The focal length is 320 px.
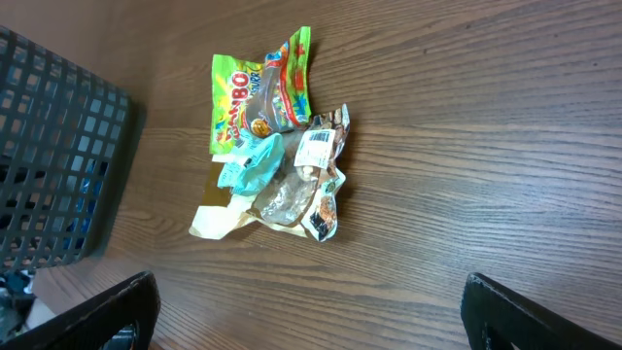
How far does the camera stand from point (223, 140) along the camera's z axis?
1.482ft

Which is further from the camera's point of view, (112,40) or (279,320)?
(112,40)

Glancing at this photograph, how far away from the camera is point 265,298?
0.383 metres

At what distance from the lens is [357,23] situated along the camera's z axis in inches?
15.67

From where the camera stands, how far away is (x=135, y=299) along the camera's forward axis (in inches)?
3.27

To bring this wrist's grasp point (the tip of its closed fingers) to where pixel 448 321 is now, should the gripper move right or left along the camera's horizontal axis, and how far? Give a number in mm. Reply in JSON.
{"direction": "right", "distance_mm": 122}

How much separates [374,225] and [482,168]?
11.4cm

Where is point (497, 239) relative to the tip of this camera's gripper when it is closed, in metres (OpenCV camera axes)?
(0.160, 0.021, 0.169)

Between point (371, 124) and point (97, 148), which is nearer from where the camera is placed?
point (371, 124)

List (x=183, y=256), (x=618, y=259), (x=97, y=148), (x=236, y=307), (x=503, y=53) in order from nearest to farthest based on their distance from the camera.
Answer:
(x=618, y=259), (x=503, y=53), (x=236, y=307), (x=183, y=256), (x=97, y=148)

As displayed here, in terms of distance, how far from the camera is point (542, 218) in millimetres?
250

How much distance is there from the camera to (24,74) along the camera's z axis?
0.476 m

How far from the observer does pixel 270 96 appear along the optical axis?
401mm

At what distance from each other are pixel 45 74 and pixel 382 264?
582mm

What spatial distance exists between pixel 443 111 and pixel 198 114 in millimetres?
400

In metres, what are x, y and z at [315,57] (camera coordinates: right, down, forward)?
(0.010, -0.156, 0.424)

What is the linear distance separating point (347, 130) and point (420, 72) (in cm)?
10.0

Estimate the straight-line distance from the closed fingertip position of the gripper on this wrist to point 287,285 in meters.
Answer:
0.293

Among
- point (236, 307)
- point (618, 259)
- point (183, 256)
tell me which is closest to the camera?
point (618, 259)

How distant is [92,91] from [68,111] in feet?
0.176

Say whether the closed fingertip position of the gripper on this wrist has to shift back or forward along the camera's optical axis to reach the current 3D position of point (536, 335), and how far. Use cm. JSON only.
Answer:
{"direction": "back", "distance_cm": 3.0}

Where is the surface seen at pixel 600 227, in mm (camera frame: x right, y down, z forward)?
(216, 40, 231)

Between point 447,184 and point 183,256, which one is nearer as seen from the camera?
point 447,184

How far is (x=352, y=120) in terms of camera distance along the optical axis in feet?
1.214

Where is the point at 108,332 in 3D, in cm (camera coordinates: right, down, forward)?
(-4.7, 3.7, 7.3)

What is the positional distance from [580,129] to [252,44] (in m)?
0.437

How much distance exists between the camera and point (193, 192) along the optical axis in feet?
1.659
